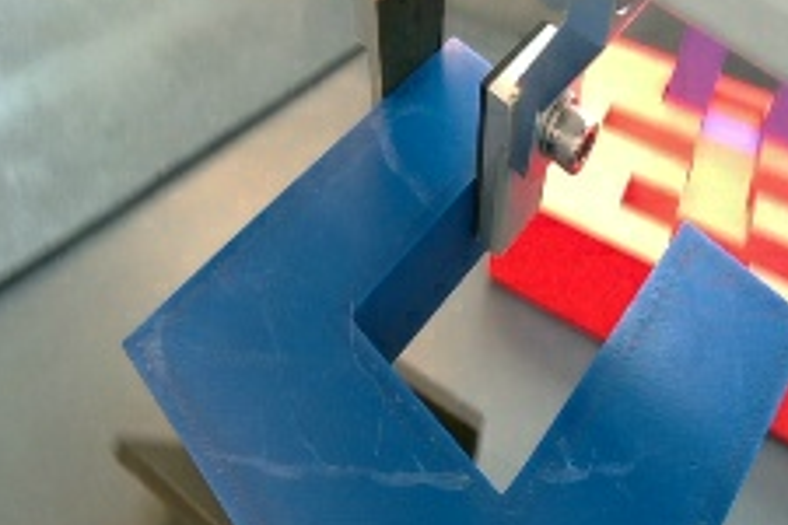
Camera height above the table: 0.22 meters
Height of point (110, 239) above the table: 0.00 meters
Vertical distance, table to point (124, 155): 0.02 meters
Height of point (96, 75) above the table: 0.05 meters
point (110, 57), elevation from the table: 0.05 meters
